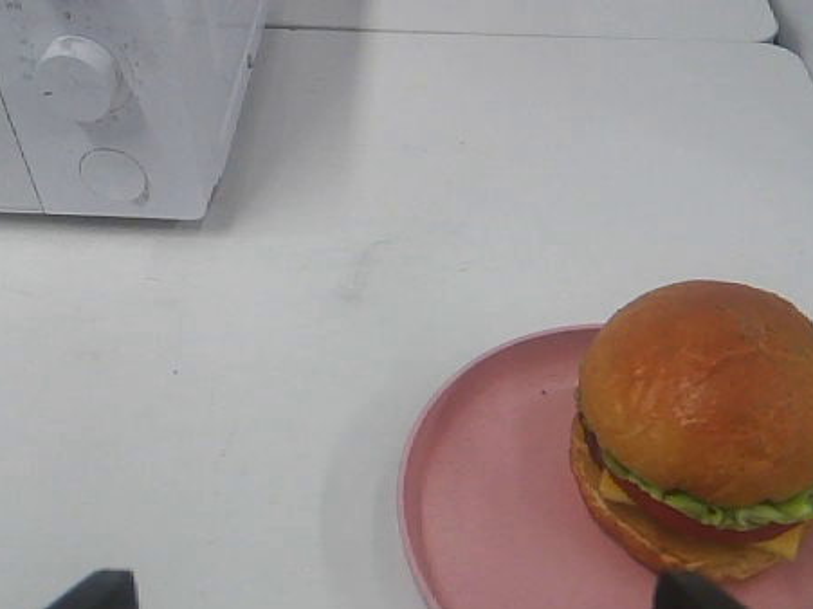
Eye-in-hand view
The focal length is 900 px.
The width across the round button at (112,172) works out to 4cm.
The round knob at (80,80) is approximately 4cm in width.
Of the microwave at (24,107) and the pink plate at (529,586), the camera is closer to the pink plate.
